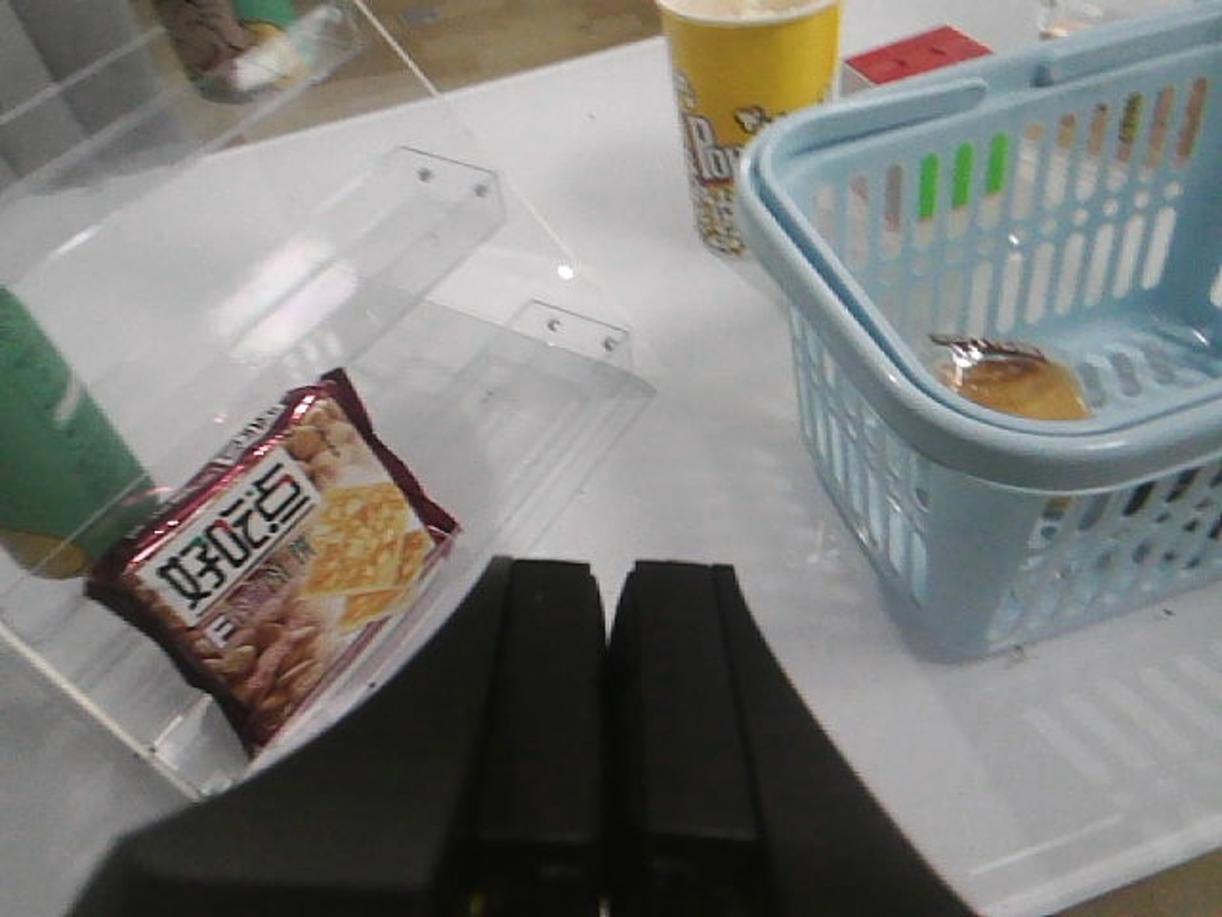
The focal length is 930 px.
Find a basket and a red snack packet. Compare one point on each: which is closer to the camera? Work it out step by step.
Basket: pixel (1028, 195), depth ≈ 49.3 cm
Red snack packet: pixel (302, 539), depth ≈ 43.5 cm
Compare the depths: 43.5 < 49.3
Closer to the camera: red snack packet
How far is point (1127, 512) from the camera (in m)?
0.386
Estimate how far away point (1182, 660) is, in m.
0.432
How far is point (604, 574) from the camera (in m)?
0.504
